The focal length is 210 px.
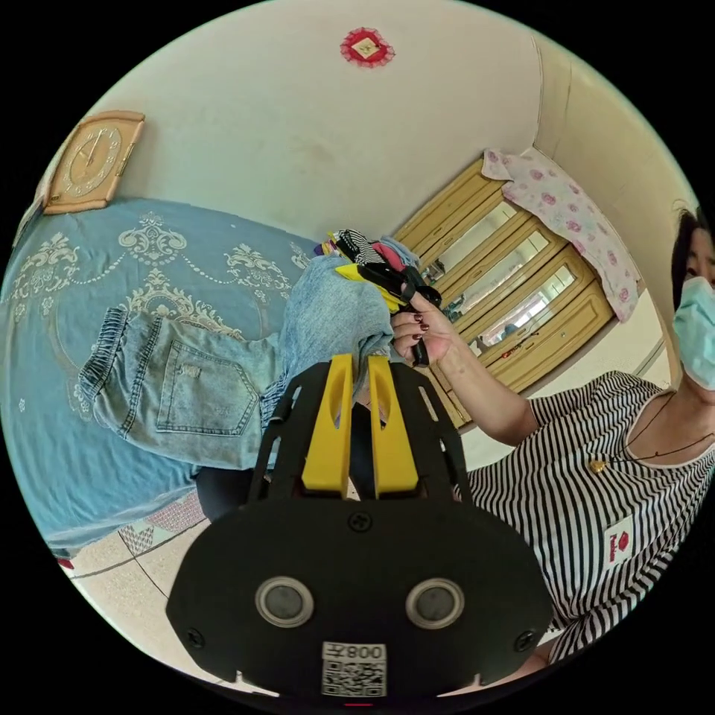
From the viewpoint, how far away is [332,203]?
1140mm

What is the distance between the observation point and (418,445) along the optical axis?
73 millimetres

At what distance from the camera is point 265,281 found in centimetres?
72.0

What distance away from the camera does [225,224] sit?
71.2 cm

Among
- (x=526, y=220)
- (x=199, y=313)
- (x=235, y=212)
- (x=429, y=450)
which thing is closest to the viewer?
(x=429, y=450)

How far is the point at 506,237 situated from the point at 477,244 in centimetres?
27.5

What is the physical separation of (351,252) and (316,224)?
384mm

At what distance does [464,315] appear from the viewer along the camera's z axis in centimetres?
169.5

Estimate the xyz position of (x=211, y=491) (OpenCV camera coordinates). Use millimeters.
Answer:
(-277, 231, 281)

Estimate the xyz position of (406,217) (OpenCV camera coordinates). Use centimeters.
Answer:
(42.1, -140.5, 168.2)

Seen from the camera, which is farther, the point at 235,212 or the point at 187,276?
the point at 235,212

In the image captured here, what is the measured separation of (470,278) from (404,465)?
1.946 meters

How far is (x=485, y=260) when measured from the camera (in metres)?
1.489

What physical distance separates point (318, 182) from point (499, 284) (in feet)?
5.285

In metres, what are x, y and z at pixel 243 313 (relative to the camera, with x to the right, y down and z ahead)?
(-0.354, -0.151, 0.555)

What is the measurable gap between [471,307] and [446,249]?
56.8cm

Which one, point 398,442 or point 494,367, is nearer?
point 398,442

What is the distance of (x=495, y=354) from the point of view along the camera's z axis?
1.616m

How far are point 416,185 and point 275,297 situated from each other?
159.3 centimetres

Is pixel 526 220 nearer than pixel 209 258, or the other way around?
pixel 209 258

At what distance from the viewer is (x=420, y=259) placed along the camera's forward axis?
171.7 centimetres

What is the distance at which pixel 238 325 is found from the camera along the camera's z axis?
517 mm

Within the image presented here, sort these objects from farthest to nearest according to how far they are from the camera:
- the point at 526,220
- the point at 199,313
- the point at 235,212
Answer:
the point at 526,220 → the point at 235,212 → the point at 199,313
